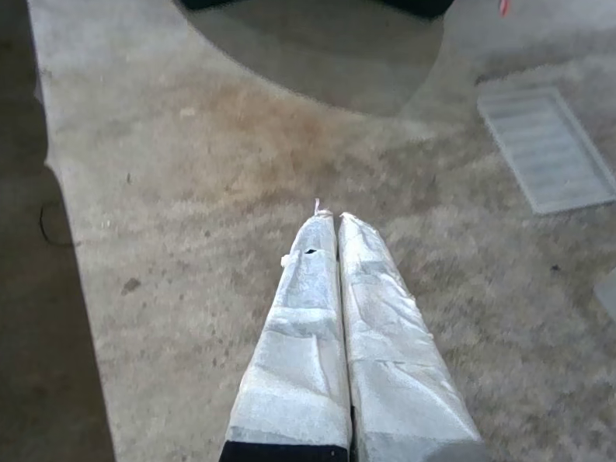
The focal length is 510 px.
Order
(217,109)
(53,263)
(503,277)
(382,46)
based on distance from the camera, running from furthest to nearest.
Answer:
1. (382,46)
2. (217,109)
3. (503,277)
4. (53,263)

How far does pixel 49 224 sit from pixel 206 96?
36.4cm

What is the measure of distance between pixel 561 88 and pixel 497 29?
0.196 m

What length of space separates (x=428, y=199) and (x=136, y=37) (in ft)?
2.109

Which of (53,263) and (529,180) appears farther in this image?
(529,180)

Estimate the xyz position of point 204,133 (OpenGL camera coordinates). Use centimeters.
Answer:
(-18.5, 17.2, -89.5)

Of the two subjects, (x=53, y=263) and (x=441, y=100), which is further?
(x=441, y=100)

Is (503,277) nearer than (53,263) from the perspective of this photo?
No

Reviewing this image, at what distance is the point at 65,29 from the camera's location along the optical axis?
979 mm

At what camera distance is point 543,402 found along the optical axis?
0.735 meters

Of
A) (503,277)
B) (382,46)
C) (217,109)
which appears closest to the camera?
(503,277)

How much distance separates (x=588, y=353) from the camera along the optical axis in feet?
2.572

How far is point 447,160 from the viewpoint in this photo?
937 millimetres

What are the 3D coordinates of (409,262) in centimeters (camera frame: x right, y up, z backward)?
(16.2, -5.2, -81.8)

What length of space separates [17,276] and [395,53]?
2.694 feet

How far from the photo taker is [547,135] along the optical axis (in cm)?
100.0

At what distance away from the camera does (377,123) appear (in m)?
0.961

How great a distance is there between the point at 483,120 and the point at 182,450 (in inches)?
31.32

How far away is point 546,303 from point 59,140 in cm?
85.1

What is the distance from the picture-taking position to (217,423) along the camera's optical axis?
25.88 inches

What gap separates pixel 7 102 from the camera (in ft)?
2.861

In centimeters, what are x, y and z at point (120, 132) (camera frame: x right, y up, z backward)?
(-32.8, 17.1, -87.3)

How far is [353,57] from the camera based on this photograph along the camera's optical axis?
1041mm
